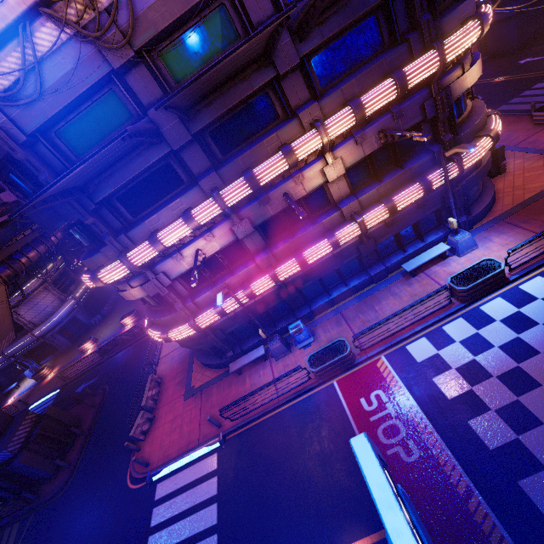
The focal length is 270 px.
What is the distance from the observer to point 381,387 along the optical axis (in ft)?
39.1

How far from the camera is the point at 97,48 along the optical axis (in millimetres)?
9172

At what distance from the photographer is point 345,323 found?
49.9 feet

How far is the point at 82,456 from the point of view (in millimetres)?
18844

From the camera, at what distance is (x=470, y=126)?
12.9 meters

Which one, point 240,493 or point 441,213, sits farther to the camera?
point 441,213

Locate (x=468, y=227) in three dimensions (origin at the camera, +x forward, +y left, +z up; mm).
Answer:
(15125, -10942, 2481)

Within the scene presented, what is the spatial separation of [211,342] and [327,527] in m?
9.76

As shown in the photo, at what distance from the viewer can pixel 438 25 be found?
10406 millimetres

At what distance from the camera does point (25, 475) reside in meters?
18.2

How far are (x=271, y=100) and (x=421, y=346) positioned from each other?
12.5 m

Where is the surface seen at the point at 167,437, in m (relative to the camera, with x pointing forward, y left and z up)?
(15.89, 6.08, -9.66)

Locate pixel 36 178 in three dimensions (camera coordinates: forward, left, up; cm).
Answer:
(1098, 948, 376)

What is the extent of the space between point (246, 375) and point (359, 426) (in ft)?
23.7

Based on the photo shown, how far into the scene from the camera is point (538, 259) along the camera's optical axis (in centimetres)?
1221

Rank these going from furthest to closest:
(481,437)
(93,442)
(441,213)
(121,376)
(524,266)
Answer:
1. (121,376)
2. (93,442)
3. (441,213)
4. (524,266)
5. (481,437)

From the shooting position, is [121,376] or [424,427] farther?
[121,376]

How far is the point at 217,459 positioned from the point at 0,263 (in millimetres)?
23927

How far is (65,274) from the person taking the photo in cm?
3822

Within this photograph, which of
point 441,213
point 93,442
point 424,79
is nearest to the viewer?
point 424,79

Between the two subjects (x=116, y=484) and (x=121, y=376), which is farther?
(x=121, y=376)

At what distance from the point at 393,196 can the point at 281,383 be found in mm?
11089

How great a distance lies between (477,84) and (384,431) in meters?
37.9
